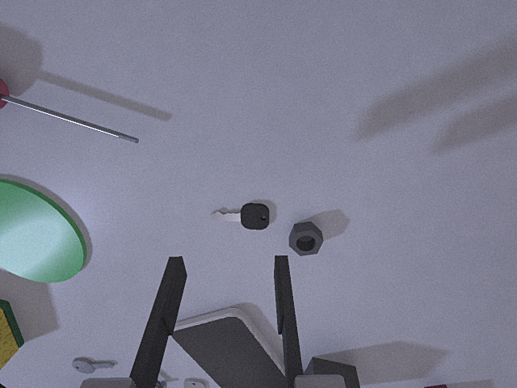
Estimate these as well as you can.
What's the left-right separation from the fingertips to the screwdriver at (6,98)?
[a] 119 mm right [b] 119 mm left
b
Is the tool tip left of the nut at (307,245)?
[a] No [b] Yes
b
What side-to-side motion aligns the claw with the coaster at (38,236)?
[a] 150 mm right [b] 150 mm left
b
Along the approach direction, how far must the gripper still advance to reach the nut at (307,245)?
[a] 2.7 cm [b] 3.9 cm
b
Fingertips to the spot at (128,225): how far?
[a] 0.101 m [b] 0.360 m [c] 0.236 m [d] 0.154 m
a
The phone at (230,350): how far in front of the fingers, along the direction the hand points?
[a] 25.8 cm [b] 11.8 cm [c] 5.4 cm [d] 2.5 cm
d
